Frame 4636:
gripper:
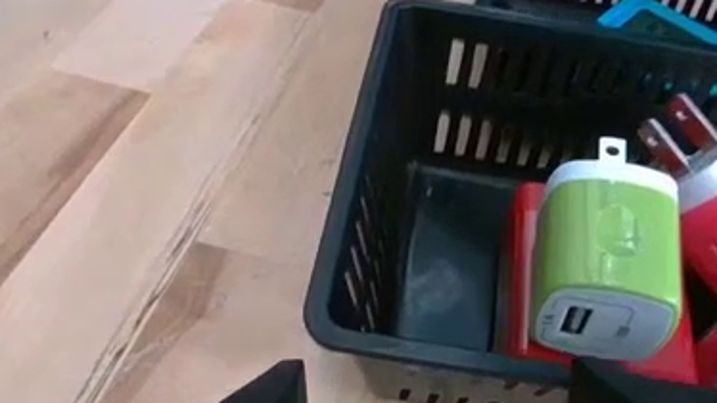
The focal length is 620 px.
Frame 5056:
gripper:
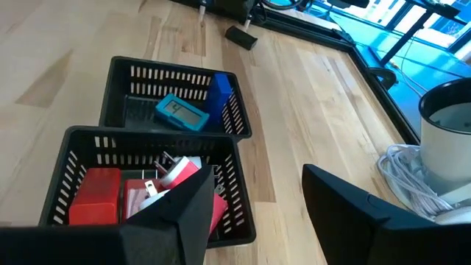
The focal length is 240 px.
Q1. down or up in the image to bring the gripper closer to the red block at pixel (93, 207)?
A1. down

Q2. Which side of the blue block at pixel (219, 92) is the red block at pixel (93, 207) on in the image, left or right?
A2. left

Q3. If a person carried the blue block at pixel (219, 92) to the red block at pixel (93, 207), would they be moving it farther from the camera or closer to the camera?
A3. closer

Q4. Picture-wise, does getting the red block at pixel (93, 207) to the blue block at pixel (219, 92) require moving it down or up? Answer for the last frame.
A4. up

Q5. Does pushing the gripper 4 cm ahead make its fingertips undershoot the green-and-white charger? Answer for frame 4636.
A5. no

